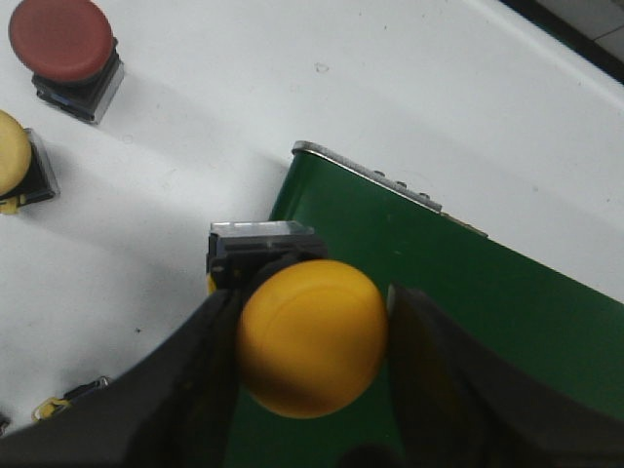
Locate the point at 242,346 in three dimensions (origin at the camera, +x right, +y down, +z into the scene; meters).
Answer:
(-0.016, 0.031, 0.111)

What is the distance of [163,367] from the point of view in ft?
0.270

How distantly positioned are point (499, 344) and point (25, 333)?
24.8 centimetres

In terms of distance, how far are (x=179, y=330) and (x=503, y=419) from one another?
62 millimetres

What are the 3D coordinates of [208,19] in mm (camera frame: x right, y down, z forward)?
(-63, -116, 290)

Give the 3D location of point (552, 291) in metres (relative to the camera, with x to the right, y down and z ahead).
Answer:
(0.133, 0.044, 0.267)

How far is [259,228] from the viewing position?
0.158m

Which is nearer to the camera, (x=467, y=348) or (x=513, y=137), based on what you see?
(x=467, y=348)

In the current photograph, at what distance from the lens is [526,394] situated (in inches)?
2.91

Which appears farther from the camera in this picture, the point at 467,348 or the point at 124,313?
the point at 124,313

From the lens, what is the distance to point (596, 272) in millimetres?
365

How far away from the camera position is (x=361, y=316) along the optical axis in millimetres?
114

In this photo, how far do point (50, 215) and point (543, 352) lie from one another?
0.276m

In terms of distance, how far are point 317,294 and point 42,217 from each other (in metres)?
0.206

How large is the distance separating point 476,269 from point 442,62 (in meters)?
0.159

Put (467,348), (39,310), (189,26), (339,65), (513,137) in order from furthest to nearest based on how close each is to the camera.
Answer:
(513,137), (339,65), (189,26), (39,310), (467,348)

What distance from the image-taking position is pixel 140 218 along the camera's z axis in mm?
271

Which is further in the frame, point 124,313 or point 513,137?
point 513,137

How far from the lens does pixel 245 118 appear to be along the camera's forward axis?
0.958 feet

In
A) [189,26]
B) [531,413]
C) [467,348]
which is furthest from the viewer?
[189,26]

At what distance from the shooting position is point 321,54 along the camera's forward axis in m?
0.310

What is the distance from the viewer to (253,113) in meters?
0.294

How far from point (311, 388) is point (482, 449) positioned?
4.8 centimetres
